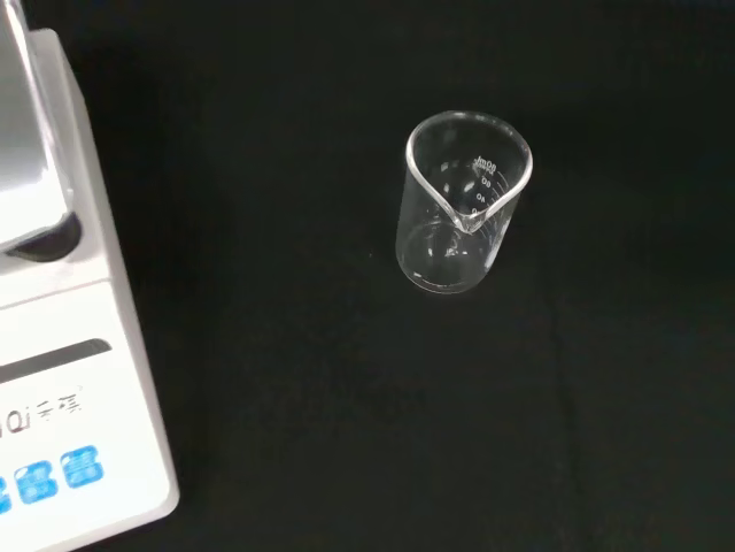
Q: How far is the surface at x=414, y=282 from where the picture was taken? (Unit: centimetres) No need to be exact. Leave out the unit.
A: 35
Q: Which of the surface at x=388, y=535 and the surface at x=402, y=101 is the camera farther from?
A: surface at x=402, y=101
Q: nearer the camera? the surface at x=373, y=150 or the surface at x=712, y=33
A: surface at x=373, y=150
Q: Quick one: depth of the surface at x=117, y=168? (Unit: centimetres) No need to be exact. Leave out the unit.
A: 37
Q: What is the depth value of the surface at x=370, y=161? (Unit: centimetres) No need to be exact. Leave out the unit.
A: 39
